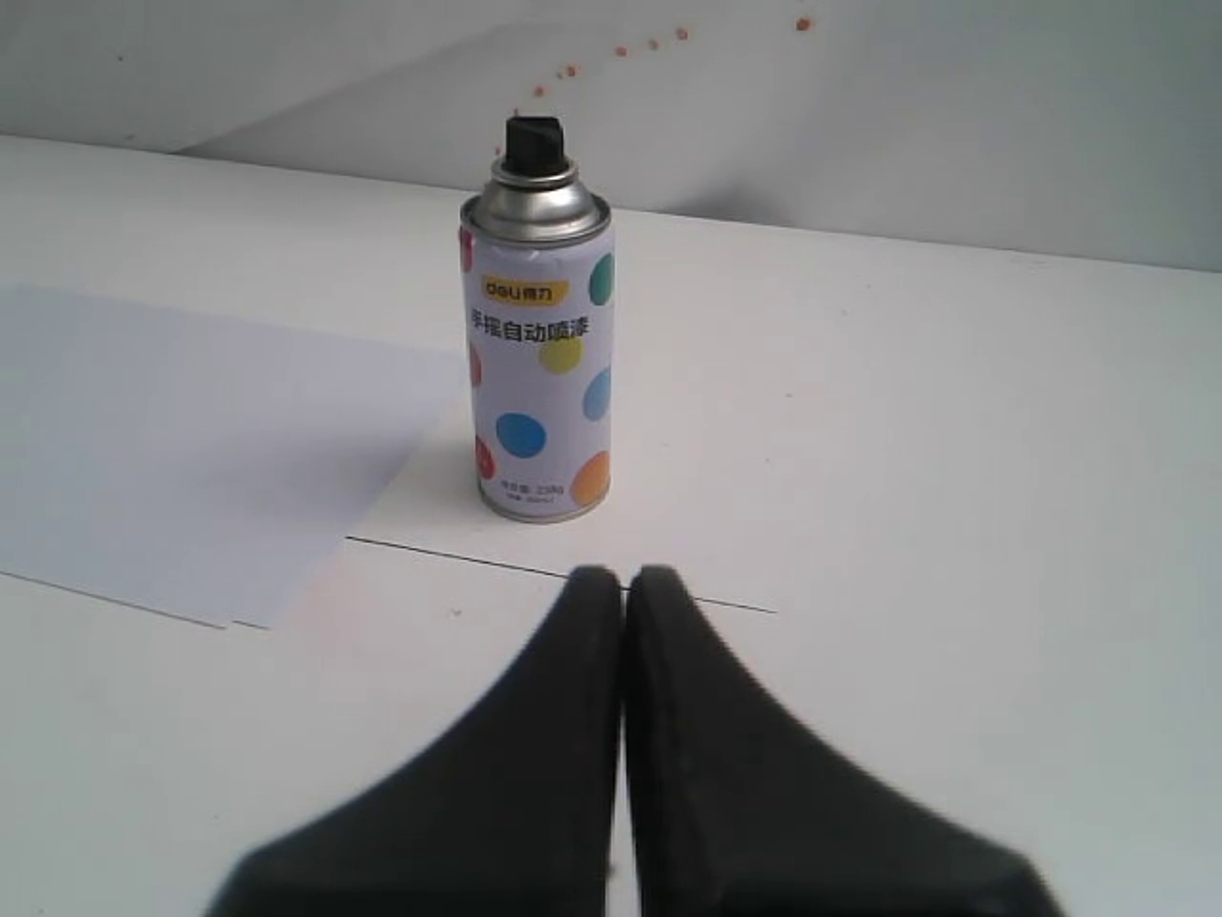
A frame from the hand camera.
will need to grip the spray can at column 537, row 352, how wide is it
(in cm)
about 5.9 cm

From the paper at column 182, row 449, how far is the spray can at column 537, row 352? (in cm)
about 19.9 cm

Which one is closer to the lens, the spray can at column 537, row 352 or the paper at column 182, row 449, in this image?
the spray can

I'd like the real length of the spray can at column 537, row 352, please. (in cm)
about 16.7 cm

